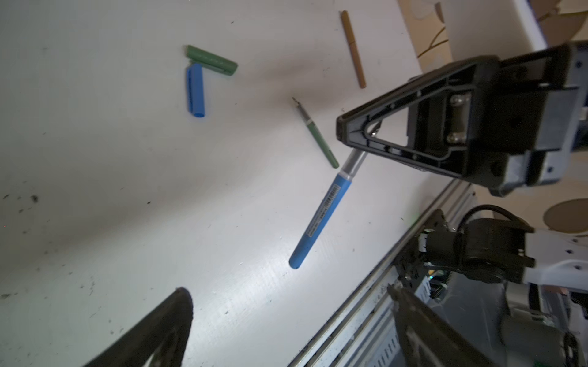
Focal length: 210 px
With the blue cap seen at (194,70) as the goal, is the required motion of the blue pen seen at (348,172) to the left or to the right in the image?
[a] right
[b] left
b

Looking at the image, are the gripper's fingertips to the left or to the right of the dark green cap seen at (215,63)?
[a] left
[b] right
b

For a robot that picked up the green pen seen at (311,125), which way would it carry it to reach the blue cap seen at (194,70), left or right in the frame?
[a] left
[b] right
a

